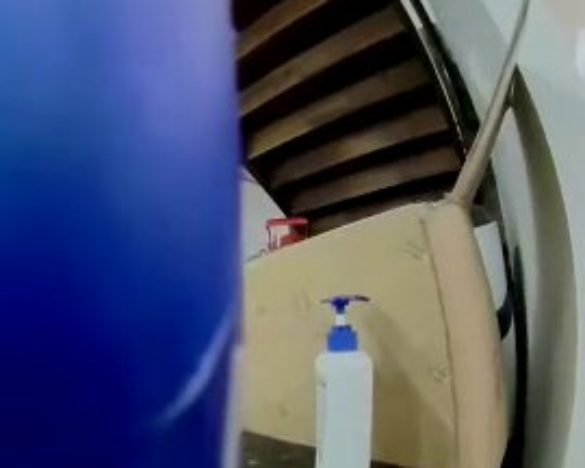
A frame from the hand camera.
<question>Estimate the camera's range to the spot at (278, 423).</question>
<answer>44.0 cm.</answer>
<question>what depth is the spot at (443, 278) at</question>
<answer>34.0 cm.</answer>
<question>How far from the camera would you say the spot at (378, 232) is?</question>
<answer>36.9 cm.</answer>
<question>What is the depth value of the spot at (284, 170)?</question>
<answer>251.4 cm.</answer>
<question>From the spot at (332, 187), how far is the spot at (284, 170)?</question>
<answer>36.1 cm.</answer>
<question>Quick one: depth of the spot at (345, 209)?</question>
<answer>272.9 cm.</answer>
<question>Taking depth into account, what's the distance between the spot at (345, 209) and the spot at (378, 232)?</question>
<answer>238.8 cm.</answer>
